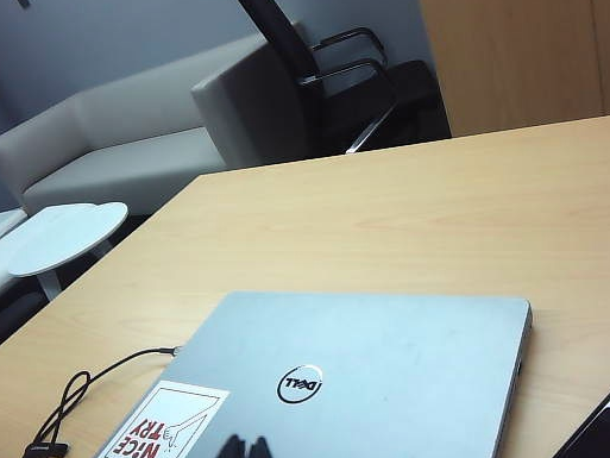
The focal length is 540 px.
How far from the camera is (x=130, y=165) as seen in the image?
2.743 m

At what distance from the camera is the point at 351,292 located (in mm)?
559

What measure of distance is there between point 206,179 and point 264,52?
152.4cm

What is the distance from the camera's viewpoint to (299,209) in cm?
78.3

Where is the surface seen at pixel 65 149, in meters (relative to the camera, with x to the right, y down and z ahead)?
(-1.476, -0.491, 3.363)

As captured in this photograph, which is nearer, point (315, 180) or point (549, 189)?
point (549, 189)

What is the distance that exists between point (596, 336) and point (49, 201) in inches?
124.40

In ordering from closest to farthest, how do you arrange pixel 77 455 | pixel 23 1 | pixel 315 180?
pixel 77 455
pixel 315 180
pixel 23 1

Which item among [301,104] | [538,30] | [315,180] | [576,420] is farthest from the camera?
[301,104]

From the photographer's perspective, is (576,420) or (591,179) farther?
(591,179)

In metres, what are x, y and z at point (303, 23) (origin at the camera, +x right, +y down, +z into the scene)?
(-0.006, -0.985, 2.641)

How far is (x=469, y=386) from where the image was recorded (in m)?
0.378

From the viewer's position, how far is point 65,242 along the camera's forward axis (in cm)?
213.4

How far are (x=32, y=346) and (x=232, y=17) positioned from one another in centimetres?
239.0

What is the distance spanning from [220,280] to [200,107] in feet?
5.434

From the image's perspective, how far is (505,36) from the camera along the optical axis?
5.903 ft

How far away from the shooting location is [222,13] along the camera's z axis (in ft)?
9.139

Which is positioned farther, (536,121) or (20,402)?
(536,121)

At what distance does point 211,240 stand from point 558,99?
149.5 centimetres

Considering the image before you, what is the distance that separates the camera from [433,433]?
355mm

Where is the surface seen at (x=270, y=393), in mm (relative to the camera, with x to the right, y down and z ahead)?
(-29, 136, 444)

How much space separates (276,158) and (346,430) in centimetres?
211.0

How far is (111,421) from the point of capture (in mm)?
522
